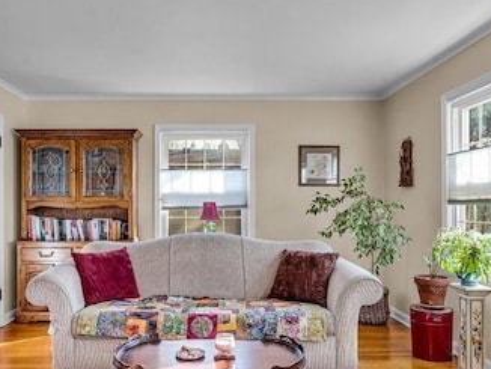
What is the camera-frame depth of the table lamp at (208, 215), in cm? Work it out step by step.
Opposite edges: (209, 201), (209, 232)
Real size parallel to the image plane ≈ 33.4 cm
Apparent size = 232 - 201 = 31 px
Focal length ≈ 450 px
Depth = focal length * real size / apparent size = 450 * 33.4 / 31 = 484.8 cm
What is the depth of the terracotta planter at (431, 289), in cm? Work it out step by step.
Opposite edges: (414, 282), (449, 282)
Real size parallel to the image plane ≈ 28.5 cm
Apparent size = 449 - 414 = 35 px
Depth = focal length * real size / apparent size = 450 * 28.5 / 35 = 366.4 cm
